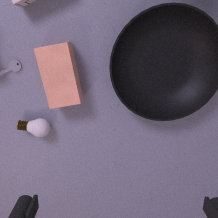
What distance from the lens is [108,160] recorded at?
40.4cm

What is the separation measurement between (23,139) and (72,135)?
3.46 inches

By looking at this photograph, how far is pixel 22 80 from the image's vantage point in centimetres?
35.3

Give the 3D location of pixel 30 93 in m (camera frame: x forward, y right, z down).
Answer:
(0.360, -0.131, -0.025)

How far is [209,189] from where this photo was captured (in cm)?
42.8

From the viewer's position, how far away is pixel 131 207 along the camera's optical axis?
439 millimetres

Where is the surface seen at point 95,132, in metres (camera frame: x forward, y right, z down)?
(0.385, -0.024, 0.040)

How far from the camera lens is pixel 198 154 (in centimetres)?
40.3

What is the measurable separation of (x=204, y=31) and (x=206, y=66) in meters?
0.052

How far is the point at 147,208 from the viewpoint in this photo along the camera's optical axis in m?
0.440

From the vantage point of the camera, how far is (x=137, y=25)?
307 mm

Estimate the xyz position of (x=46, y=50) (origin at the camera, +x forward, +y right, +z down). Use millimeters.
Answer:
(302, -87, -80)

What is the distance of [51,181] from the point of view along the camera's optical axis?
0.416 m

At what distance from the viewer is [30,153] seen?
0.396 meters

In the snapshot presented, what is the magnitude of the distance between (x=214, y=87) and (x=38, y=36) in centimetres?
27.6

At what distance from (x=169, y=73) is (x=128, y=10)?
0.373 feet
